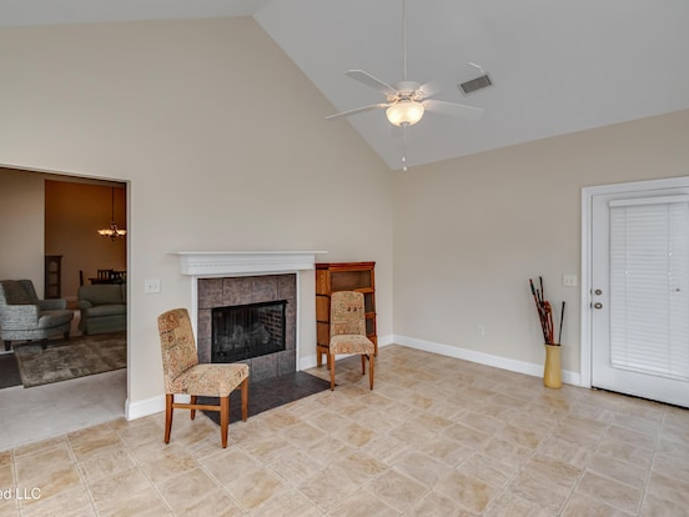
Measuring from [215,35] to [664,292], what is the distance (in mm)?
5161

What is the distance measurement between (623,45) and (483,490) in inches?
145

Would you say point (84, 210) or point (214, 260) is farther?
point (84, 210)

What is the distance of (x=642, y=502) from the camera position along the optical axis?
2.24 meters

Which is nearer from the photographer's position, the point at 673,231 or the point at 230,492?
the point at 230,492

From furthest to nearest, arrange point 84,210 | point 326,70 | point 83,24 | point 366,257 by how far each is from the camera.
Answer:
point 84,210 → point 366,257 → point 326,70 → point 83,24

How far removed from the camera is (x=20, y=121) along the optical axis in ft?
8.61

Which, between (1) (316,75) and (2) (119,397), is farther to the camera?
(1) (316,75)

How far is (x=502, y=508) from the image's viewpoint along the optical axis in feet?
7.11

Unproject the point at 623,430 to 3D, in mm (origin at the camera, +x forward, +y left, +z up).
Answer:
(3131, -2354, -1452)

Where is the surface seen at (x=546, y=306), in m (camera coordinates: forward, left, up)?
(4.16, -2.27, -0.54)

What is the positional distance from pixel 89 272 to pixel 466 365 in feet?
30.6

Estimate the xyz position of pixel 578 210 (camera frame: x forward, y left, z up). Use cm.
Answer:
(409, -259, 53)

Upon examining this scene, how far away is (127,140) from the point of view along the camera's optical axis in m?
3.17

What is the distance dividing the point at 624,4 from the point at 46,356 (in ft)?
24.3

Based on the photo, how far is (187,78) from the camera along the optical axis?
11.6 ft

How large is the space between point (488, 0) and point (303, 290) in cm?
351

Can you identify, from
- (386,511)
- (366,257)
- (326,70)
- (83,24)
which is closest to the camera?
(386,511)

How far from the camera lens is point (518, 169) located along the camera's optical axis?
4533mm

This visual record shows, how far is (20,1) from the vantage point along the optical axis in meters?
2.33

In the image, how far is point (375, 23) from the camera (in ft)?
12.0

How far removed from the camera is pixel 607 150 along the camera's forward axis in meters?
3.90

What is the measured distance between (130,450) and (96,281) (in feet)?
24.1
